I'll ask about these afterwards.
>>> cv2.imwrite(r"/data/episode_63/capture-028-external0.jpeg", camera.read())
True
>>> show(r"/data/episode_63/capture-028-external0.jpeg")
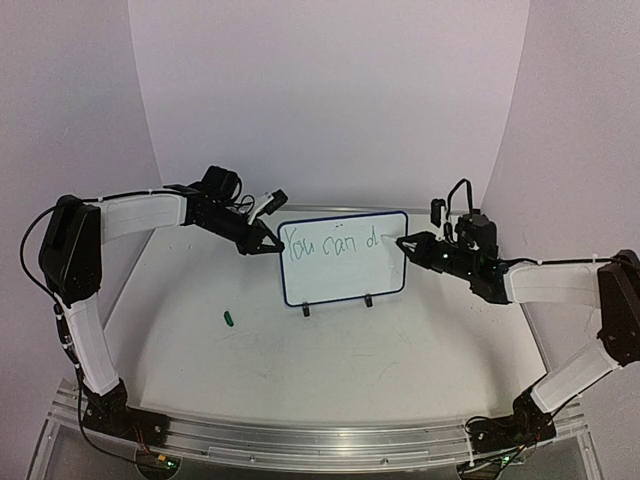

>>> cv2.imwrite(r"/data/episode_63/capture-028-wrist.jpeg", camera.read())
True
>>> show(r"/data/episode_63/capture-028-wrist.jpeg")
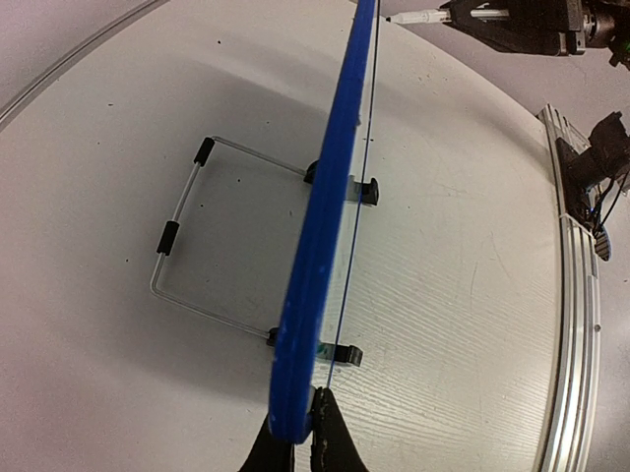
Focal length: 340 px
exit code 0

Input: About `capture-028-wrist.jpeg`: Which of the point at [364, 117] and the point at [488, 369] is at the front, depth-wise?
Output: point at [488, 369]
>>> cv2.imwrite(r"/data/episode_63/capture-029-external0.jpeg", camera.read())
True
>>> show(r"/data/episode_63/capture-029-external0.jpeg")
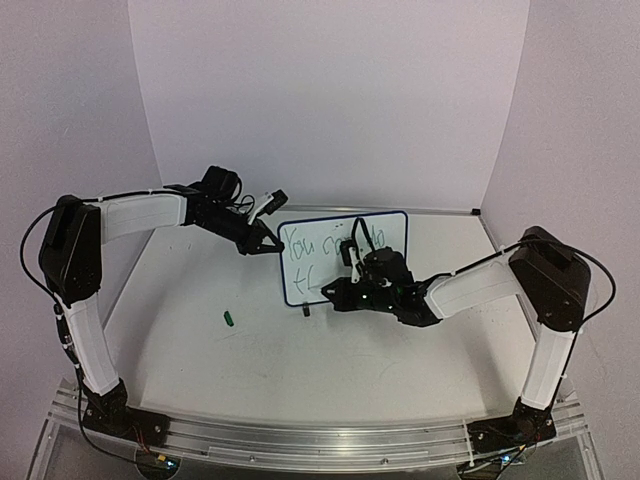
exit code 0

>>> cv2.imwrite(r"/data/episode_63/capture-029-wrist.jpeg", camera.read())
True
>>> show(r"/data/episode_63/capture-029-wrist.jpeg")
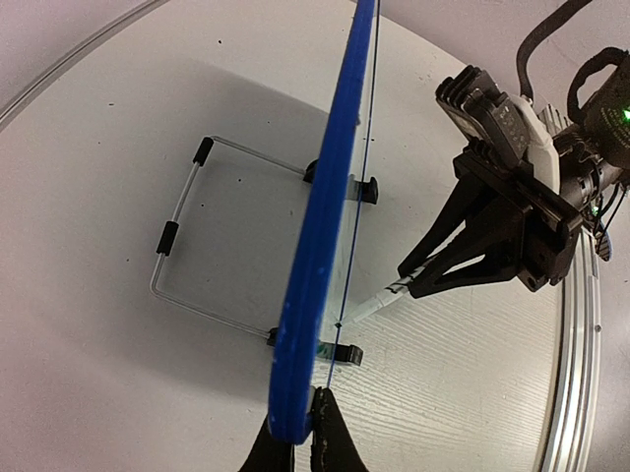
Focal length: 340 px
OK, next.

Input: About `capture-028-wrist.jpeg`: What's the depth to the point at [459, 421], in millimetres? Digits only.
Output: 256
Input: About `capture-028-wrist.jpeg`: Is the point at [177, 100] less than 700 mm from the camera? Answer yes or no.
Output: yes
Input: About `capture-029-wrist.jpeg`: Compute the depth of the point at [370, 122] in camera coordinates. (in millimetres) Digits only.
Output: 384
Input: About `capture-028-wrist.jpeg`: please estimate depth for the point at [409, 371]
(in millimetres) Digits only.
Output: 266
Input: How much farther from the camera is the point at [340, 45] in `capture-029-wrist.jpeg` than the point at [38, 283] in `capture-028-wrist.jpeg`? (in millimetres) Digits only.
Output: 234
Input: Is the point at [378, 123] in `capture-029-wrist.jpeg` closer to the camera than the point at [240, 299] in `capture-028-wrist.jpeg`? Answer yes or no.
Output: no
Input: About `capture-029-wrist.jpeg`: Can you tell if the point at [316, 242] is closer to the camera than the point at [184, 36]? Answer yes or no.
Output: yes
